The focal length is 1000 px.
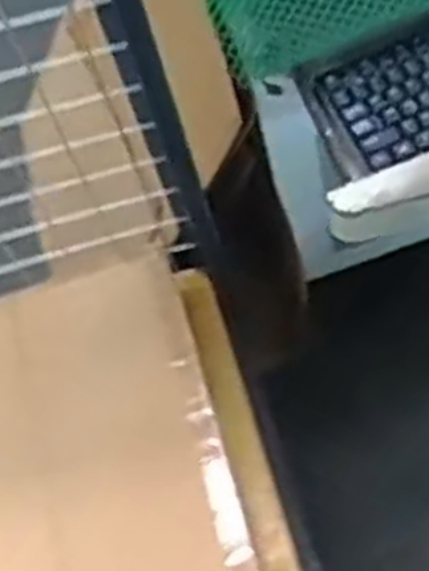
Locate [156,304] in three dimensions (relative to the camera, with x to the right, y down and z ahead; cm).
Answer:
(-6.8, 2.2, 119.9)

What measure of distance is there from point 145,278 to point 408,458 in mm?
479

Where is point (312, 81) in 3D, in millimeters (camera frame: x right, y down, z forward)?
(93, -194, 942)

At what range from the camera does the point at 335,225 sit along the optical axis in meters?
0.91

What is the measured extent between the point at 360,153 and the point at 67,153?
1.069 feet

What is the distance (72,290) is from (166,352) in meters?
0.14

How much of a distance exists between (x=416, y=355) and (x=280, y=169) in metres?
0.38

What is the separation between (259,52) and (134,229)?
11.23 inches

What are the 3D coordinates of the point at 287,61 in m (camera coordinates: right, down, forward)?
(0.076, -0.233, 1.032)

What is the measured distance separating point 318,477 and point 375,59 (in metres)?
0.67

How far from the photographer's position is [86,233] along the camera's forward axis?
4.002ft

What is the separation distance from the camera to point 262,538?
1.09m

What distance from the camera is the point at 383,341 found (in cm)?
143.0

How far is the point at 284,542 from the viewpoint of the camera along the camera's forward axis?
3.659 feet

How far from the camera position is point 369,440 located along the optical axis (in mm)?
1416

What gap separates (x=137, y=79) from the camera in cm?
100.2

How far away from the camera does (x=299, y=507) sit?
1.39 m

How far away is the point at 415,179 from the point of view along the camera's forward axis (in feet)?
2.84
